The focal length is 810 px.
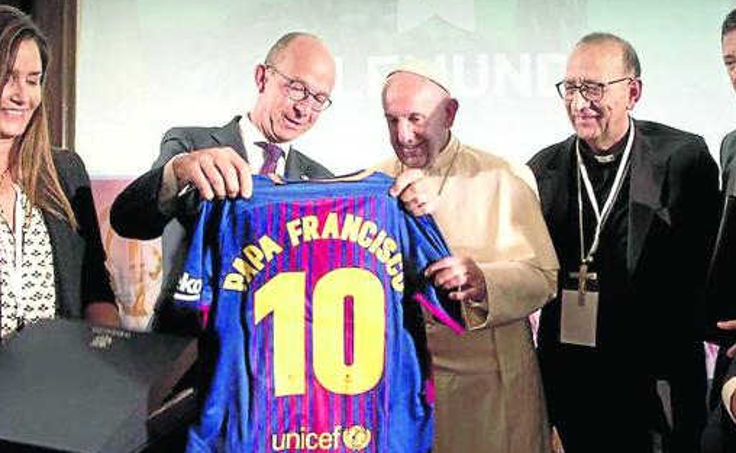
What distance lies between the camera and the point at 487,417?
226 cm

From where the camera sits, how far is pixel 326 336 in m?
1.88

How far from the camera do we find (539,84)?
2.55m

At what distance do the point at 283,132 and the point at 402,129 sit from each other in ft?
1.19

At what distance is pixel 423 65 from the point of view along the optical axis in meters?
2.45

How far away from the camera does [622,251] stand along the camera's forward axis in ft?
7.73

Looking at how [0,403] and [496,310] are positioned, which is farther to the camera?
[496,310]

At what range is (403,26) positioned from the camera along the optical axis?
2592 millimetres

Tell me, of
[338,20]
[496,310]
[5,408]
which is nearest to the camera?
[5,408]

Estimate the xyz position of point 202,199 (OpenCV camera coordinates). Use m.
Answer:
(-0.39, -0.06, 1.91)

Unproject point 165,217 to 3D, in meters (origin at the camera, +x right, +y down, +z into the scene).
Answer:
(-0.50, -0.02, 2.02)

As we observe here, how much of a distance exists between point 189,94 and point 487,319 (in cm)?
121

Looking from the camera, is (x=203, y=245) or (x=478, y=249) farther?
(x=478, y=249)

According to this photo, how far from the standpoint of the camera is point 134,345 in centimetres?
181

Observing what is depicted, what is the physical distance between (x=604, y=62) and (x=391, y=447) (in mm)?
1328

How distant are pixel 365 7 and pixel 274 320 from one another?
46.9 inches

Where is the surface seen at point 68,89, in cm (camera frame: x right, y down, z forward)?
(-96, -44, 263)

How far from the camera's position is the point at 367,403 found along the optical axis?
187 centimetres

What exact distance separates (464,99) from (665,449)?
1210mm

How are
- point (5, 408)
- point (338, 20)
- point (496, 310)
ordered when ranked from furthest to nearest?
point (338, 20) → point (496, 310) → point (5, 408)

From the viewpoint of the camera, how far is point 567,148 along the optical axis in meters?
2.47

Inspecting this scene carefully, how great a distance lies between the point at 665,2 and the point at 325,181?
1372mm

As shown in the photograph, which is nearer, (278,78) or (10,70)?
(10,70)
